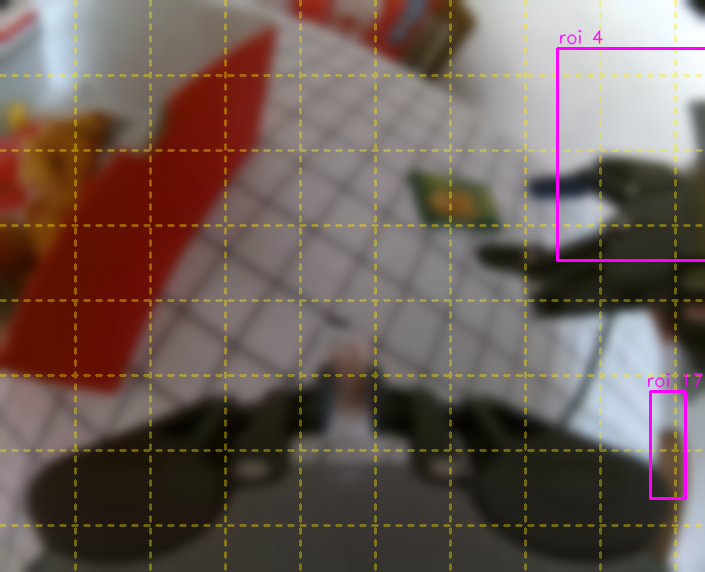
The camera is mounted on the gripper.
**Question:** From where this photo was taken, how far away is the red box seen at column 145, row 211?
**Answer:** Depth: 12.1 cm.

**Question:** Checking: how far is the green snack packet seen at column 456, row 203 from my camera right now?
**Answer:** 25.7 cm from the camera.

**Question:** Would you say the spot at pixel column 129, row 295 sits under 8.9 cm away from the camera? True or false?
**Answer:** false

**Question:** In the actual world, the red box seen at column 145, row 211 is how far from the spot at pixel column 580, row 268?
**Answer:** It comes to 19.9 cm.

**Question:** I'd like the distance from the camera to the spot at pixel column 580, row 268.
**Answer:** 12.8 cm.

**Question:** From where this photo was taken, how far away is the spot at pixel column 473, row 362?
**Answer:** Depth: 22.5 cm.

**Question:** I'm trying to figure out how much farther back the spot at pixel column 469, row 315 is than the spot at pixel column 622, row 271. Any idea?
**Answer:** Something like 12.8 cm.

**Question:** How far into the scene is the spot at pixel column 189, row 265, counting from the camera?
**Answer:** 18.6 cm.

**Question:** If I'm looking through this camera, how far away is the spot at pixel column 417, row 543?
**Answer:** Depth: 4.0 cm.

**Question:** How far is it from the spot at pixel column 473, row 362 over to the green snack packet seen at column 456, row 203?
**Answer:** Estimated: 13.0 cm.

